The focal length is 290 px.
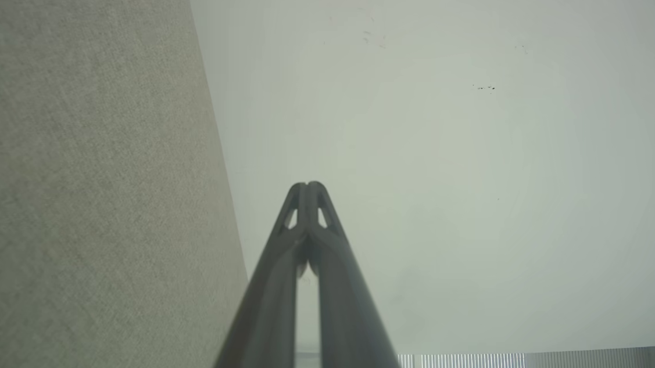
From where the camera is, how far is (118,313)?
7.62 inches

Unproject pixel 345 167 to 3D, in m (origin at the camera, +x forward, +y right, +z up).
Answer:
(0.693, 0.042, 0.041)

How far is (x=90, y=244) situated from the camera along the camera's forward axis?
6.59 inches

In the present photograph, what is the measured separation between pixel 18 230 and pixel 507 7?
692 millimetres

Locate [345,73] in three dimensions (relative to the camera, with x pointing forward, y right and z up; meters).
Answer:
(0.556, 0.035, 0.219)

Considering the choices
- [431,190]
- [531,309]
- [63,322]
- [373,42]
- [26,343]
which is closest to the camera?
[26,343]

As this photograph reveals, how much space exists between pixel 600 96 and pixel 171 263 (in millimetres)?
846

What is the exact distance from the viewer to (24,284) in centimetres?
12.9

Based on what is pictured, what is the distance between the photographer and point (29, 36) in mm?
123

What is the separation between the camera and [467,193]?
74.8 cm

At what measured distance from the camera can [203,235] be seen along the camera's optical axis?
33.6cm

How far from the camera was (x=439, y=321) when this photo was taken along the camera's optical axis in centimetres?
98.0

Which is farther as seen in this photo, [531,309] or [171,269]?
[531,309]

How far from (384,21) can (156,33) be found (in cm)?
40.5

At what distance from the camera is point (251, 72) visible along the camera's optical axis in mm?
546

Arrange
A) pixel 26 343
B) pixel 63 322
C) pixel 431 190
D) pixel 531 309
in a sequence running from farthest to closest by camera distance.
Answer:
1. pixel 531 309
2. pixel 431 190
3. pixel 63 322
4. pixel 26 343

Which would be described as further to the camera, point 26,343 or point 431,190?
point 431,190

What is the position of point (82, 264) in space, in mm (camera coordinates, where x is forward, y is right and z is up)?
(162, -146, -48)

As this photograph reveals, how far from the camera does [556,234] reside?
849 millimetres

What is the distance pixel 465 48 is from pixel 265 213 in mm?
600

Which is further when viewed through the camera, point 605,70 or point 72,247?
point 605,70

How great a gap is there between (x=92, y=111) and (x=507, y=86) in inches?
26.88

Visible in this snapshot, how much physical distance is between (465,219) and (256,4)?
0.727 meters
